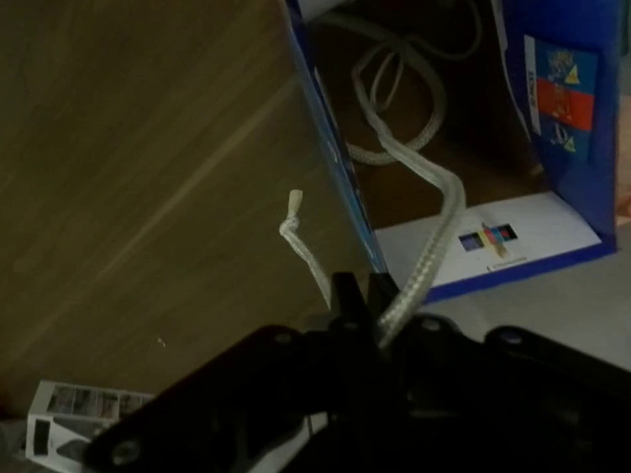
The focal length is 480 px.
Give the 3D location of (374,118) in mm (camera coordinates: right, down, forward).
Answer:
(62, -124, 514)

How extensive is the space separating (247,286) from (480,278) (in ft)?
1.092

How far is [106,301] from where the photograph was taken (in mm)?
618

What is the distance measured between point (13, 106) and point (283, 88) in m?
0.269

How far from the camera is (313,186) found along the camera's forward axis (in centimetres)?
56.7

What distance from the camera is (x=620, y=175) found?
458mm

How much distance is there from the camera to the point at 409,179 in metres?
0.563

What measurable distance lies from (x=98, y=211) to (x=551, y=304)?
52.0cm

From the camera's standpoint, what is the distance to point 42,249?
0.555 meters

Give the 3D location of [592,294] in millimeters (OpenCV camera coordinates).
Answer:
(289, 61, 531)

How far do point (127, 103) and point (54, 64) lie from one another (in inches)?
2.86

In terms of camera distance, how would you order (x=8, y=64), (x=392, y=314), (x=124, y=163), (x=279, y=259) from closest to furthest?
(x=392, y=314) < (x=8, y=64) < (x=124, y=163) < (x=279, y=259)

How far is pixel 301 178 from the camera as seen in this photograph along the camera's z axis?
558 mm

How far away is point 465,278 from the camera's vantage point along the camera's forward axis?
0.399 meters

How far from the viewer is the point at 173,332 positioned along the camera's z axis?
67.0cm

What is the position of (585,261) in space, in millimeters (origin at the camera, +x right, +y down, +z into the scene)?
(204, 19, 384)

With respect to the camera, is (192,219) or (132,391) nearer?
(192,219)

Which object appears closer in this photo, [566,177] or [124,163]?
[566,177]

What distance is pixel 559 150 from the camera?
362 millimetres

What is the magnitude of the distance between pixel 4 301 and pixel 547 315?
2.144 ft

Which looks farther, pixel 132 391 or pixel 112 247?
pixel 132 391

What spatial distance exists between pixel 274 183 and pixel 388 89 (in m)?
0.161

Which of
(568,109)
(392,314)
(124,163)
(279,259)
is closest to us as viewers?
(392,314)
